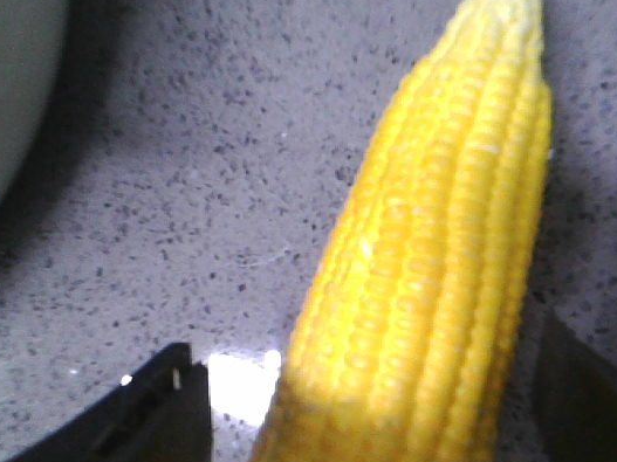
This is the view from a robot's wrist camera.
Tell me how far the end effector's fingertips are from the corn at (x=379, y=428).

1cm

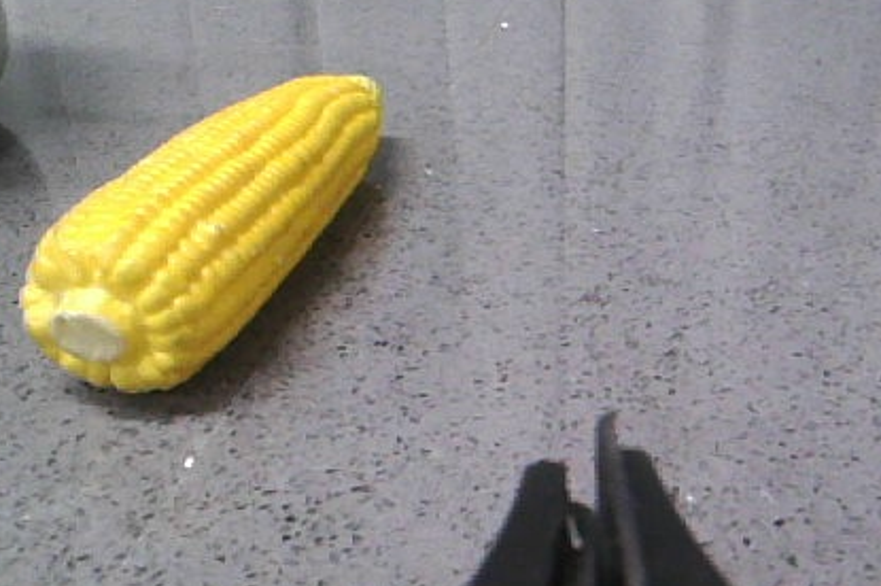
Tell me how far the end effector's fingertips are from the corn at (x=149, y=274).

17cm

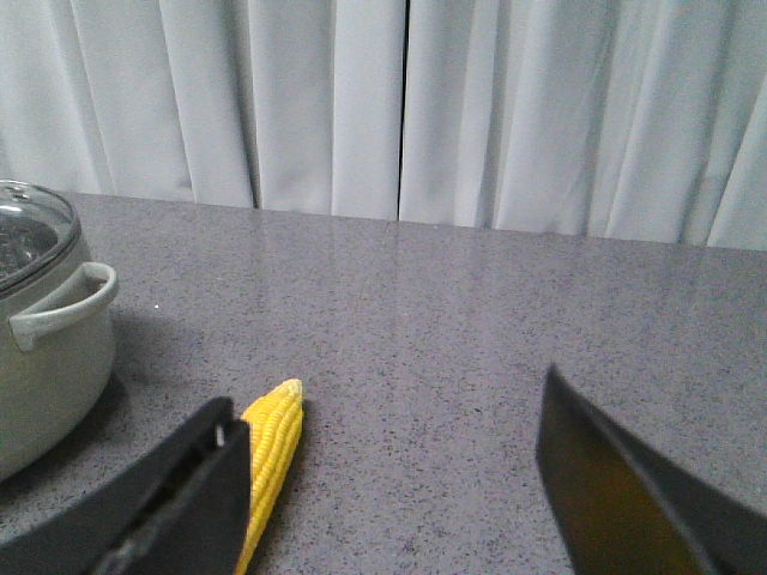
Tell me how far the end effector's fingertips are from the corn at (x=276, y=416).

29cm

